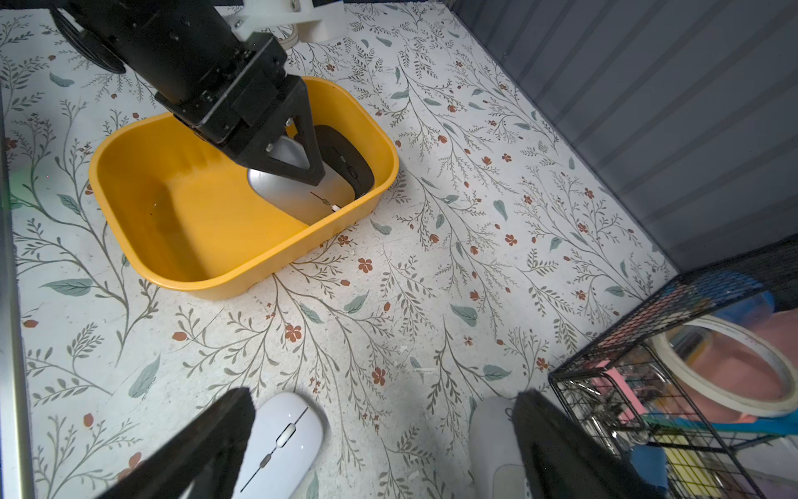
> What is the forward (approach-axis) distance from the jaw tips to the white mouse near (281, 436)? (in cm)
Close to 6.3 cm.
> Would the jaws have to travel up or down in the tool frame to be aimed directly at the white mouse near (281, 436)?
Move down.
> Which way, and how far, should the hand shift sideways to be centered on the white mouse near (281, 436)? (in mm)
About 79 mm to the left.
